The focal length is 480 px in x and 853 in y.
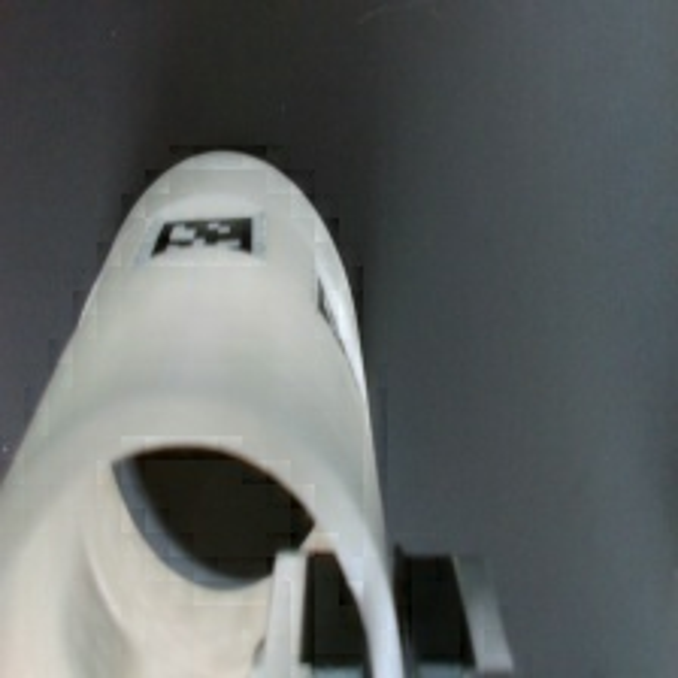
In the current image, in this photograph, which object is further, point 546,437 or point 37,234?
point 546,437

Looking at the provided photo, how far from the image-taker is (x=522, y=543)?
17.9 cm

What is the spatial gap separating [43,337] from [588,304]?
18.7 cm

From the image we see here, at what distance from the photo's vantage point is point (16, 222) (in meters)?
0.154

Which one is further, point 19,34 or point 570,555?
point 570,555

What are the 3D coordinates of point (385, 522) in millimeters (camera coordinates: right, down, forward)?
(15, 39, 175)

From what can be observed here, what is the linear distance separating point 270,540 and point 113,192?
8.4 centimetres

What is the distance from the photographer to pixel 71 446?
0.073 meters

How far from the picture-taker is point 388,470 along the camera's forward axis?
17.2cm

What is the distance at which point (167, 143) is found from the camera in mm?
154

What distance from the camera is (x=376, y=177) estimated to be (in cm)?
16.0

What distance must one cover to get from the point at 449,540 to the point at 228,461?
0.269 feet

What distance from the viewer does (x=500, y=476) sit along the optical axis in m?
0.176

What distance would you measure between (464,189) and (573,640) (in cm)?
10.8

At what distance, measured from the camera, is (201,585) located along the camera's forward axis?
0.542ft

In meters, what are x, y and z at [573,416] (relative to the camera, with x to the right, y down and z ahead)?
(0.084, 0.017, 0.175)

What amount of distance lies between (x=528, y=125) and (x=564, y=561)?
9.3 cm

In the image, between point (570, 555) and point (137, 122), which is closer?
point (137, 122)

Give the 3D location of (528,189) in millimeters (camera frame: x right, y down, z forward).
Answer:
(63, -28, 165)

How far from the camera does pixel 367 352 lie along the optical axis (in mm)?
167
